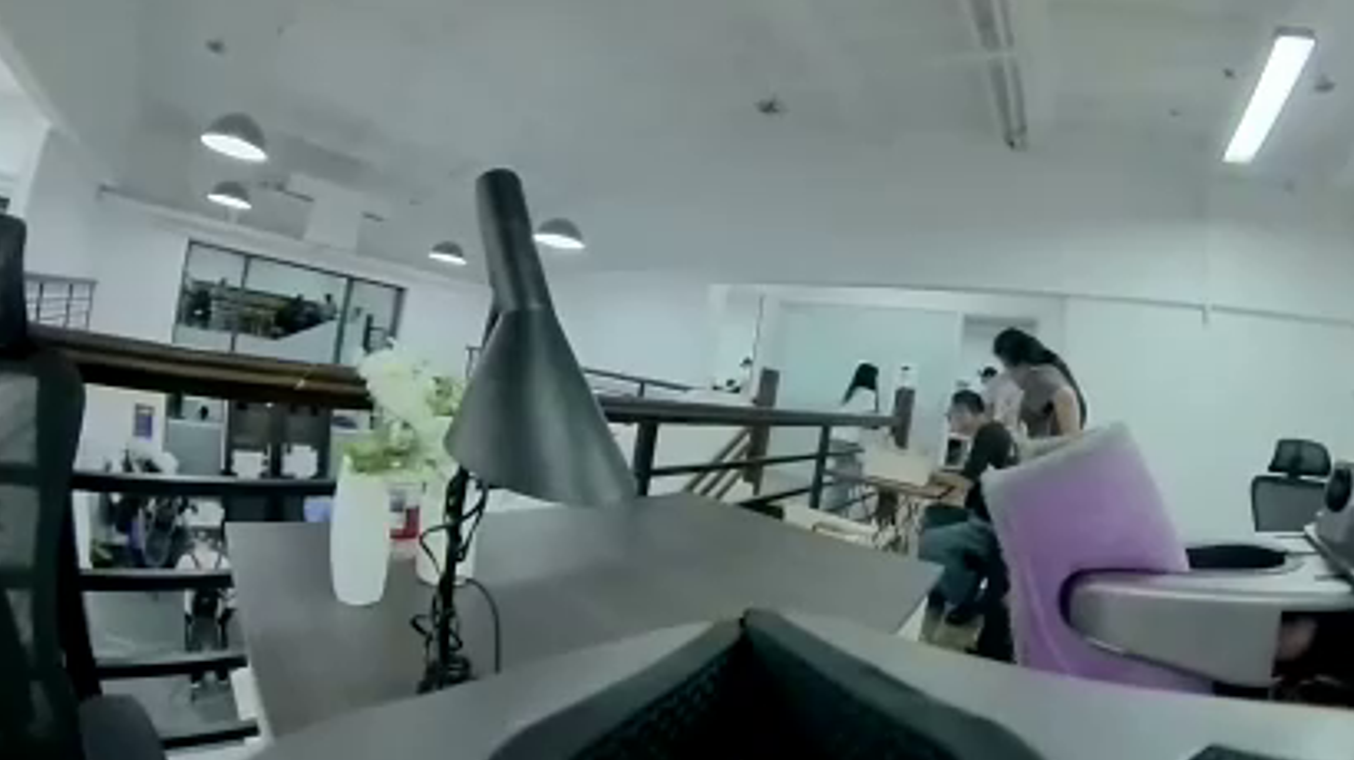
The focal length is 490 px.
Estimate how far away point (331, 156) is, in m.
4.184
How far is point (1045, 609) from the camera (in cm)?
15.8
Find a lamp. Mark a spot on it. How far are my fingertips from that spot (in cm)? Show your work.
Where the fingertips would meet: pixel (784, 588), depth ≈ 11.0 cm
Lamp: pixel (530, 431), depth ≈ 31.3 cm
Forward = object depth - fingertip depth = 31.3 - 11.0 = 20.3 cm
Right of the fingertips ≈ -15.4 cm
Down from the fingertips ≈ -0.6 cm
Straight-line distance = √(forward² + right² + down²) = √(20.3² + (-15.4)² + (-0.6)²) = 25.5 cm
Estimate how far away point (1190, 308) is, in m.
2.948
